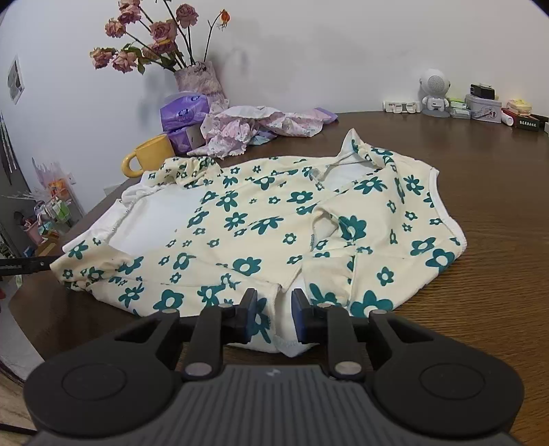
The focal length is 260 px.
(1) How far is the spot at pixel (191, 61) from where the picture was taken?
Solution: about 592 millimeters
(2) The spot at pixel (166, 145) is how far from the camera?
Solution: about 572 millimeters
(3) What's the depth to the spot at pixel (314, 178)?
Solution: about 321 millimeters
(4) Checking: how far is the spot at pixel (81, 276) from my camera right now?
Solution: about 240 millimeters
(5) For this image, is the camera closer to the spot at pixel (70, 232) or not, when compared with the spot at pixel (116, 89)?
Solution: yes
(6) Give me the direct distance from the spot at pixel (166, 145) to the spot at pixel (116, 89).
Solution: about 635 millimeters
